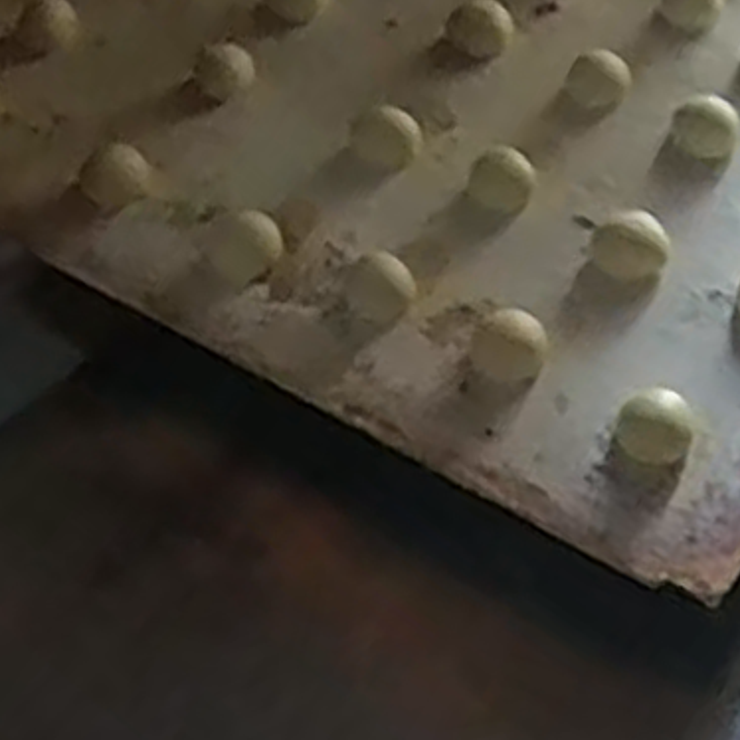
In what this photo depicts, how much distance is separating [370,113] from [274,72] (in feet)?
0.273

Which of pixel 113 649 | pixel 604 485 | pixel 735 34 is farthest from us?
pixel 735 34

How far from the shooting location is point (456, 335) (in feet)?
2.022

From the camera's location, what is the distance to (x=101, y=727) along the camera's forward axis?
0.597 metres

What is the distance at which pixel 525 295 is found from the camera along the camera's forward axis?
0.629 m

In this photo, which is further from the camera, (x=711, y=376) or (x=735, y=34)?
(x=735, y=34)

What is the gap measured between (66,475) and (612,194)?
297 mm

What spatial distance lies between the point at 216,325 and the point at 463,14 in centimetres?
23.1

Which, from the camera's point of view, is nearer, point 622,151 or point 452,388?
point 452,388

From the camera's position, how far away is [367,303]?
0.632m

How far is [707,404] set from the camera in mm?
578

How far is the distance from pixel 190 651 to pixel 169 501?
8.2 cm

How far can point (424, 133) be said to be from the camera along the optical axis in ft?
2.333

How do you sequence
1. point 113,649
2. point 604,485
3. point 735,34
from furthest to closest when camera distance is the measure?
point 735,34 → point 113,649 → point 604,485

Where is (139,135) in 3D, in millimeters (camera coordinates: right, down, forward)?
(-126, -129, 750)

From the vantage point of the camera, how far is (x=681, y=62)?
0.717m

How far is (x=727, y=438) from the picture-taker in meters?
0.569

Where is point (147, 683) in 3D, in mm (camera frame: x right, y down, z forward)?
(-96, 135, 612)

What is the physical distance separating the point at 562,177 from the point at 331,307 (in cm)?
13.5

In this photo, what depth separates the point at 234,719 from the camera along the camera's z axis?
0.598 meters

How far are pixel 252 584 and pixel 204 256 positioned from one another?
15.7 centimetres

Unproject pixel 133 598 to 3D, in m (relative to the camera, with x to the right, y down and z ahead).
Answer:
(-0.107, 0.104, 0.641)

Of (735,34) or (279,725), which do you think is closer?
(279,725)
